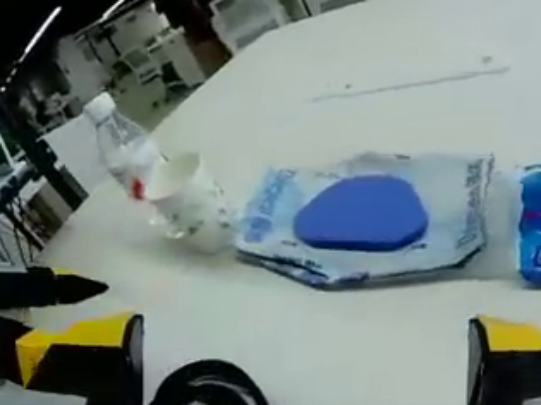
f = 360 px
1. gripper aperture needed for the cup @ (188, 191)? Reply in plain English.
Something like 5.5 cm.
